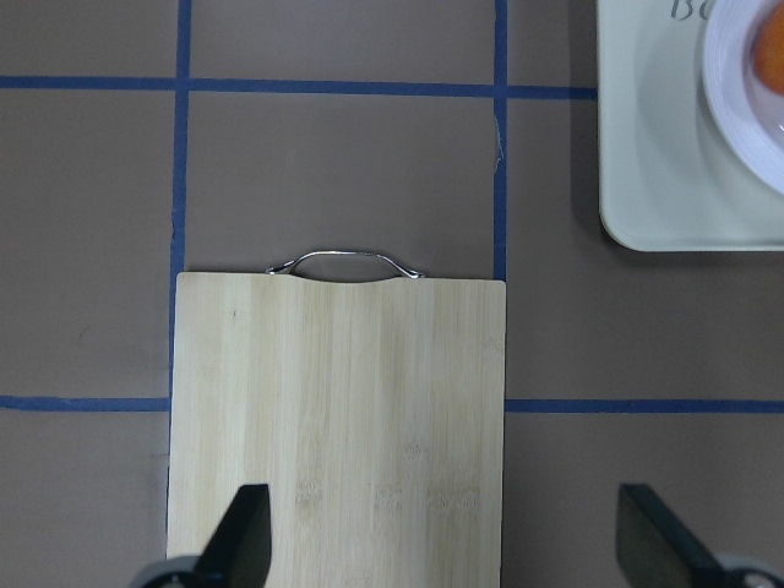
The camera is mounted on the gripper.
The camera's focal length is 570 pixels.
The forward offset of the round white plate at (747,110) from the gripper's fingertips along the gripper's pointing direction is thirty centimetres.
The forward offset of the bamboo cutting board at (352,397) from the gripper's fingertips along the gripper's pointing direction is twenty-five centimetres.
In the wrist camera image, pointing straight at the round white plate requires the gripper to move up.
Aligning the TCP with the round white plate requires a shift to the right.
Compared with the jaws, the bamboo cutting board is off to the left.
